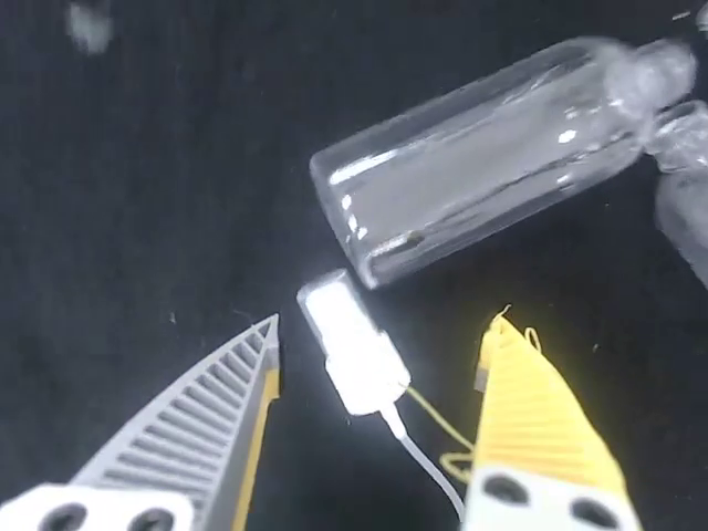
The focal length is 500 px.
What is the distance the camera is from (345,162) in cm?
13.4

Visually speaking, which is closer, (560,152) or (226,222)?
(560,152)

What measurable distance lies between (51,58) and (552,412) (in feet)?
0.532

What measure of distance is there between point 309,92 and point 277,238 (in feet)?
0.154

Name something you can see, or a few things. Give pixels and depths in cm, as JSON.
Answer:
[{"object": "thin dip tube", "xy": [416, 451], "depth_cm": 17.8}, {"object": "black worktop", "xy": [145, 166], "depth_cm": 15.6}]

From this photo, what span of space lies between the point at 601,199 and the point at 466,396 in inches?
3.23

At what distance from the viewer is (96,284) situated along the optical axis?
6.28 inches

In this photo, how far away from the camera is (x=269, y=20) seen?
15.3cm

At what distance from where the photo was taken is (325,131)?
0.524 ft

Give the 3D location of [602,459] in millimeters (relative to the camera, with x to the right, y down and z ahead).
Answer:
(43, 33, 83)

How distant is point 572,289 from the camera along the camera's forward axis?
17.6cm

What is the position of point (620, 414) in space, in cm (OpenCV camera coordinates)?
(10.2, 5.7, 18.4)

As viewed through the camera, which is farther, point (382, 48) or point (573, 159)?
point (382, 48)

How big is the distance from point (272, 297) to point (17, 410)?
90 millimetres

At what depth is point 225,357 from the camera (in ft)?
0.374

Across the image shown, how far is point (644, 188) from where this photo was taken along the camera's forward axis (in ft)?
0.565

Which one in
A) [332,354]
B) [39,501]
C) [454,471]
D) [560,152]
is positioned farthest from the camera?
[454,471]

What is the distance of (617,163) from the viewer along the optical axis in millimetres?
142
